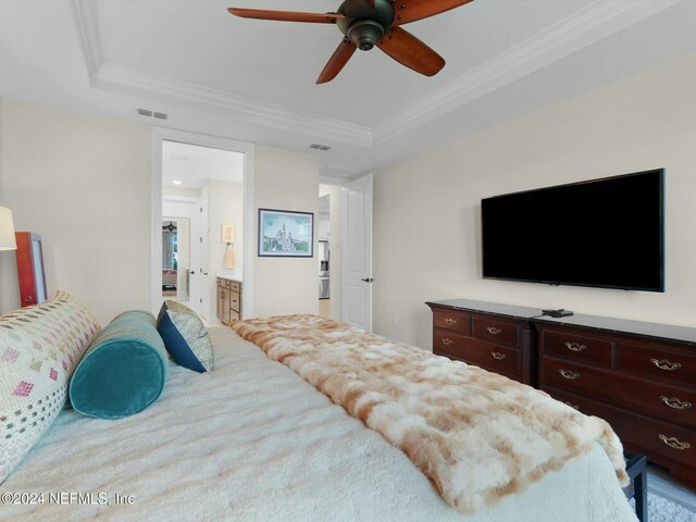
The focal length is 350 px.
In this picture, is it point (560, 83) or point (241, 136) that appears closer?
point (560, 83)

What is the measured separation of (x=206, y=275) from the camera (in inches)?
245

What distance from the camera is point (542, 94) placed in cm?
278

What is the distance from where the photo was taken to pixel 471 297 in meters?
3.63

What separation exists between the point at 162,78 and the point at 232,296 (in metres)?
3.04

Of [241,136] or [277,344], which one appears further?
[241,136]

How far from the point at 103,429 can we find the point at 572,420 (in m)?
1.44

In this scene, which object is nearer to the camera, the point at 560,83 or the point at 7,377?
the point at 7,377

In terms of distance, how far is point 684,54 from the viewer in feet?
7.34

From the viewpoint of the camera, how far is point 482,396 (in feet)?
3.96

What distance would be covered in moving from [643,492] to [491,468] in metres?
1.14

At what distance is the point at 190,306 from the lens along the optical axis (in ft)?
23.3

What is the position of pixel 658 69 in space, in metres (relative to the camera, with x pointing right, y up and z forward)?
(2.11, 1.30, 2.36)

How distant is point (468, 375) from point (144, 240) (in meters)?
3.29

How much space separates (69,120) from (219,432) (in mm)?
3504

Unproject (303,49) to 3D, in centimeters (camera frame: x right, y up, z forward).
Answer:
(-32, 152, 249)

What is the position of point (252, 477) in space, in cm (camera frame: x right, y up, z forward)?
(-22, -50, 80)

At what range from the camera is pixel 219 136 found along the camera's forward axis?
150 inches

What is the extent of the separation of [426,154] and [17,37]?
12.0 feet

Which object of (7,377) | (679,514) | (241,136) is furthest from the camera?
(241,136)

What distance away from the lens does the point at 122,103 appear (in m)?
3.01

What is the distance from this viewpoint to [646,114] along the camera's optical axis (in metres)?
2.42

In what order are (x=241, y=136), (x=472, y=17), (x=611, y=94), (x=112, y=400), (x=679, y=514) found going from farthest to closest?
(x=241, y=136), (x=611, y=94), (x=472, y=17), (x=679, y=514), (x=112, y=400)
